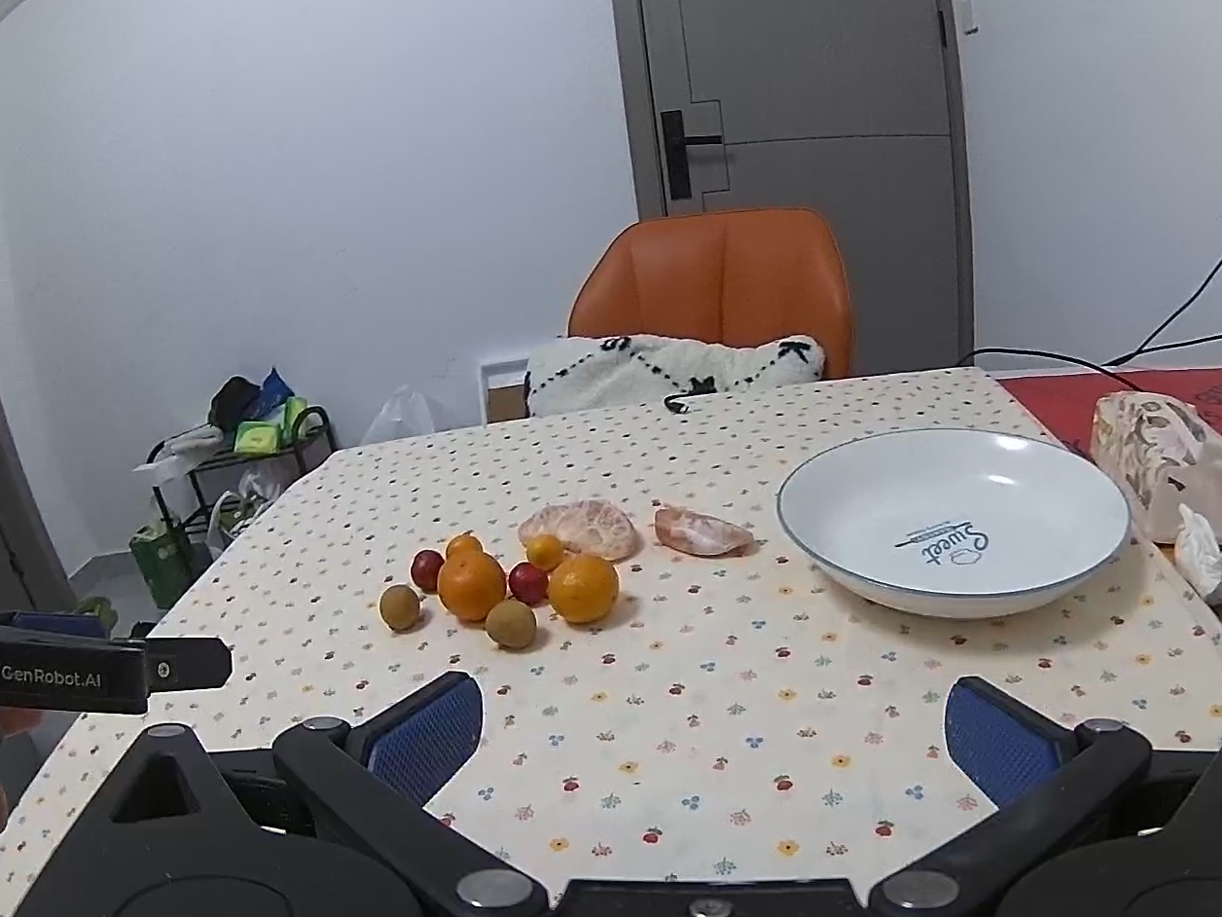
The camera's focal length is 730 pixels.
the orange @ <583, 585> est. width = 1.5 inches
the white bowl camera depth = 17.3 inches
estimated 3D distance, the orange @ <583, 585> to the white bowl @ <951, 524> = 8.9 inches
